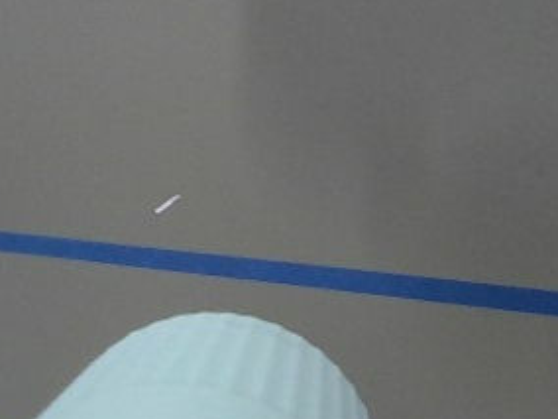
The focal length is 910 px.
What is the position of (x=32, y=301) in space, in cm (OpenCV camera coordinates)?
(-12.3, 4.6, 46.4)

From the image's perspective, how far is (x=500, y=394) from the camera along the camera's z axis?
37.5cm

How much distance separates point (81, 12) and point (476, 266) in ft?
0.744

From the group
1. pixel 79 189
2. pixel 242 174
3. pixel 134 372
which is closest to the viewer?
pixel 134 372

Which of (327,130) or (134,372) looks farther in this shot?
(327,130)

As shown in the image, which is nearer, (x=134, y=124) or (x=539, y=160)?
(x=539, y=160)

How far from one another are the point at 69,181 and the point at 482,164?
0.204 metres

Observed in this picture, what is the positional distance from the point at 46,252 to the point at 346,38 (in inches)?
7.33

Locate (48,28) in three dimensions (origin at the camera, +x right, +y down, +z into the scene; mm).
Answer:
(-115, -90, 454)

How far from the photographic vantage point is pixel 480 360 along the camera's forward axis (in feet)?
1.238

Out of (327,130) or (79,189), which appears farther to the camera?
(79,189)

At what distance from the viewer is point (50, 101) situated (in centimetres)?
45.5

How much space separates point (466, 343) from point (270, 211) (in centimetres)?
10.4

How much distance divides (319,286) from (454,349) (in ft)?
0.212

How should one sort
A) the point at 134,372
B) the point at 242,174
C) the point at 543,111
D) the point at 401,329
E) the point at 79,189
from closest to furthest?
the point at 134,372 < the point at 543,111 < the point at 401,329 < the point at 242,174 < the point at 79,189

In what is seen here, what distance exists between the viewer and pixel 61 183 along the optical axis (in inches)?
17.88

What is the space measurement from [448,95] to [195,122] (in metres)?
0.120

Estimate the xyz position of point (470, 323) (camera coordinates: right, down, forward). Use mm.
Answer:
(79, 47, 378)

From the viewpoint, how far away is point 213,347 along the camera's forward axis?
15.9 cm

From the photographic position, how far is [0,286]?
1.544ft

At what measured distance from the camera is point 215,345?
16.0 centimetres

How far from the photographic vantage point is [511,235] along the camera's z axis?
1.212 feet

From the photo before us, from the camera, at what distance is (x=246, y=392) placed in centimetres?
14.5
